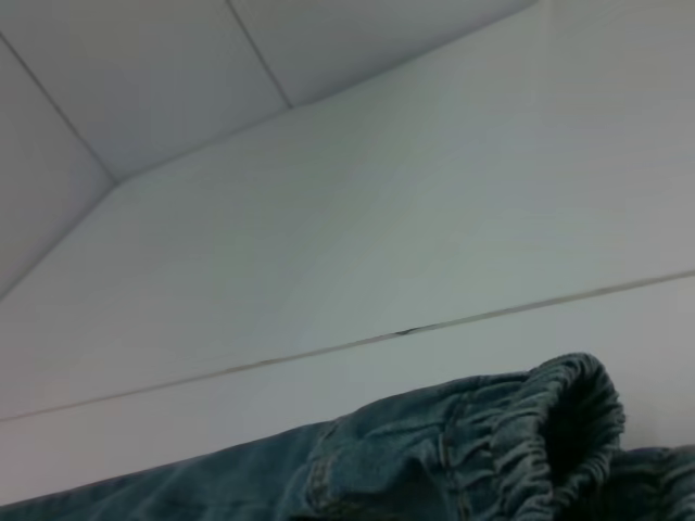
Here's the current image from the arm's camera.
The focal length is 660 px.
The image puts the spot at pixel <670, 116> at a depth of 46.5 centimeters.
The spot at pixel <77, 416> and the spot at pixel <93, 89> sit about 66.0 centimeters from each other.
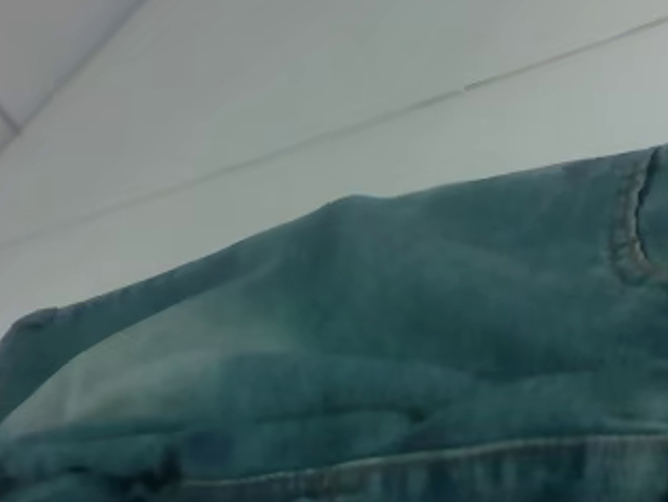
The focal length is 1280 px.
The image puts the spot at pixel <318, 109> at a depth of 72.6 centimeters.
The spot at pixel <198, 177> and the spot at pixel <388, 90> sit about 13.5 centimeters from each other.
